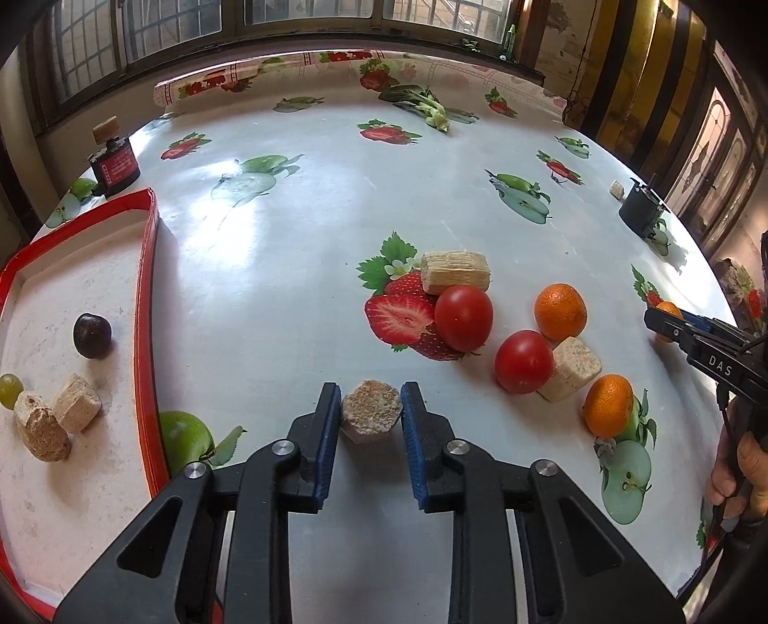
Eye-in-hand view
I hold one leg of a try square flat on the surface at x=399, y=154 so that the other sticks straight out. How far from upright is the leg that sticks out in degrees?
0 degrees.
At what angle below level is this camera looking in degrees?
55 degrees.
